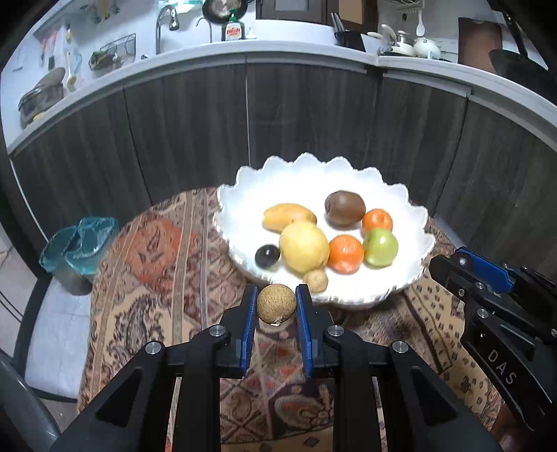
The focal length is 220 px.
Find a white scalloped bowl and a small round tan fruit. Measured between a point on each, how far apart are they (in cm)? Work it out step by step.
White scalloped bowl: at (306, 181), depth ≈ 36.5 cm
Small round tan fruit: at (275, 300), depth ≈ 10.9 cm
Offset in the image plane ≈ 14.0 cm
Depth offset = 36.5 - 10.9 = 25.6 cm
Total distance = √(offset in the image plane² + depth offset²) = √(14.0² + 25.6²) = 29.2 cm
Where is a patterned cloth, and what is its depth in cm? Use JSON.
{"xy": [167, 280], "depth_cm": 24.2}
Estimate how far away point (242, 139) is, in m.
0.643
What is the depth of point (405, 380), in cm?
4.6
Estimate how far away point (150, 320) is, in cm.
19.8
